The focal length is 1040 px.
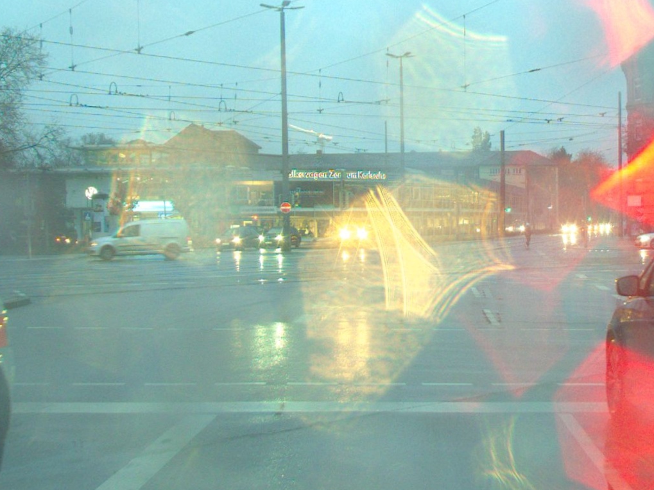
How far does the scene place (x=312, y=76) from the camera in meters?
60.1

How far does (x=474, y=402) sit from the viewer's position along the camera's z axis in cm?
931

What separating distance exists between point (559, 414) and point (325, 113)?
52422 millimetres

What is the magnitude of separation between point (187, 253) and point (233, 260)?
422 inches

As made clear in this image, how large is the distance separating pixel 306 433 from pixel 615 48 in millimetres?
7695

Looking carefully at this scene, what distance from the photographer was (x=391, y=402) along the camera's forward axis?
30.5ft

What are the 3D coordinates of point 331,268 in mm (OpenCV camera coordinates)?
(260, 1303, 60732)

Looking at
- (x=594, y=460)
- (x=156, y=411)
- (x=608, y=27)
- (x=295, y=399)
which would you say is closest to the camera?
(x=594, y=460)

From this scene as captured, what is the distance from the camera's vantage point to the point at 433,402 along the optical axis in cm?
933

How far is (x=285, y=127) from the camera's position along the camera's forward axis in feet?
198

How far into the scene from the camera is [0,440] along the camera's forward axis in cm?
514

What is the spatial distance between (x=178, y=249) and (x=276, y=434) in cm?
4246

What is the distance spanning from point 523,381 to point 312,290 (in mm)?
49923

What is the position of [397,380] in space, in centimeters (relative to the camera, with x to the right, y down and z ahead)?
(72, 131, 1055)

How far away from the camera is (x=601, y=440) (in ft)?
25.5

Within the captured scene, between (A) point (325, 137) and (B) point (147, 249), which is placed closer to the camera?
(B) point (147, 249)

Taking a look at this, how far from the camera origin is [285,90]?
198ft

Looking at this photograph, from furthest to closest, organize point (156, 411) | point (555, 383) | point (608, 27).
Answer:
point (608, 27)
point (555, 383)
point (156, 411)

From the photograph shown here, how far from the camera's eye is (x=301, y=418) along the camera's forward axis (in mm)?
8522

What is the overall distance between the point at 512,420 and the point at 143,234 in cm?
4198

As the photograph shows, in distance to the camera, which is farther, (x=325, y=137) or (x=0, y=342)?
(x=325, y=137)

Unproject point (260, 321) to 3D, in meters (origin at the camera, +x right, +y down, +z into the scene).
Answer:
(-3.86, 4.25, 60.58)

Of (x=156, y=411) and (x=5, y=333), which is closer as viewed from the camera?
(x=5, y=333)
